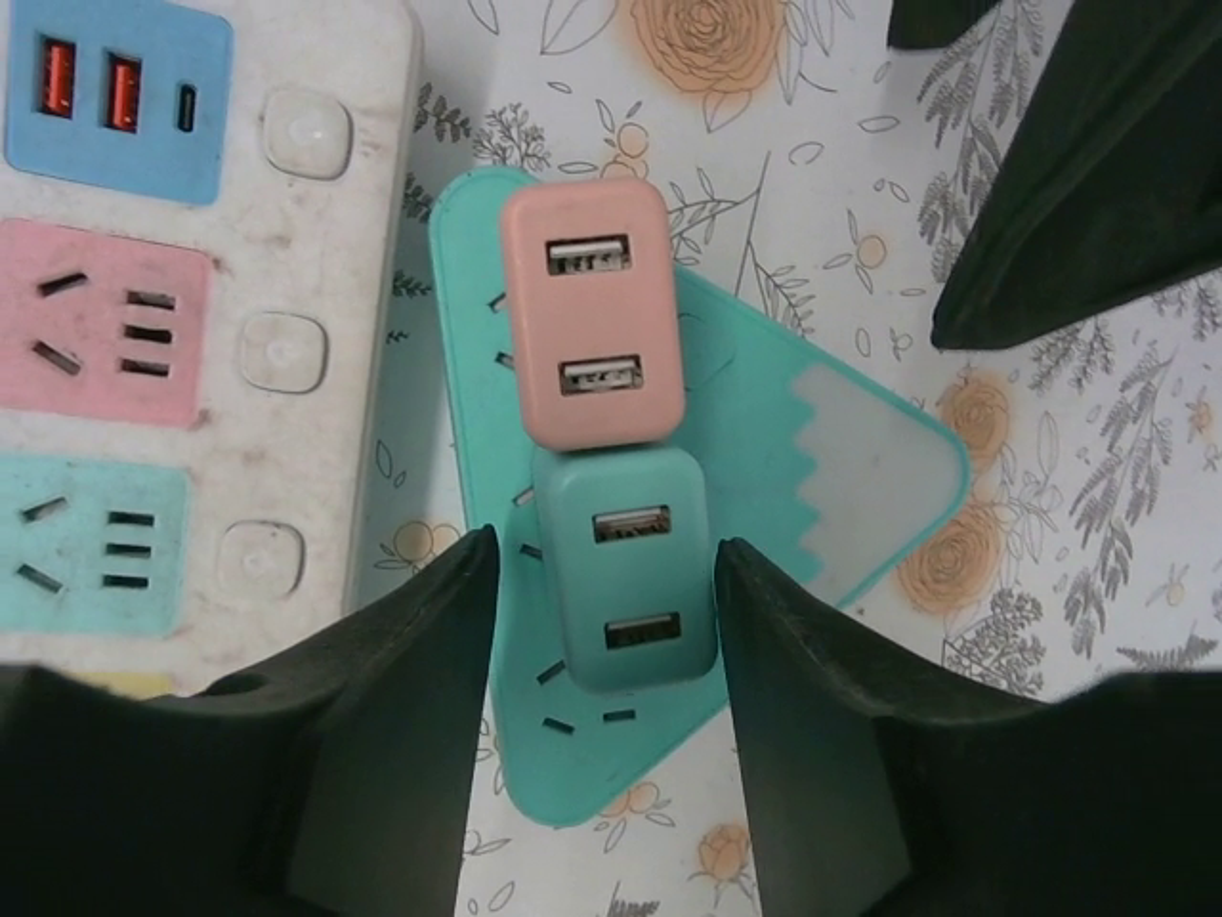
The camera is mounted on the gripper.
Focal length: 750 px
1. the teal plug at <625, 512>, width
A rough figure will do. Write numbers in words.
Three centimetres
2. I'm wondering whether the pink plug at <594, 316> is less wide than 6 centimetres. Write 1 for yes and 0 for no.
1
3. Give me the range from the camera to the pink plug at <594, 316>. A rough figure will do. Write numbers in words.
Eleven centimetres
4. Guess the length of the teal plug at <625, 512>. A rough figure will do. Write numbers in words.
Four centimetres
5. Distance, the teal plug at <625, 512> to the unheld socket at <755, 383>? A rough figure will do. Write numbers in words.
Six centimetres
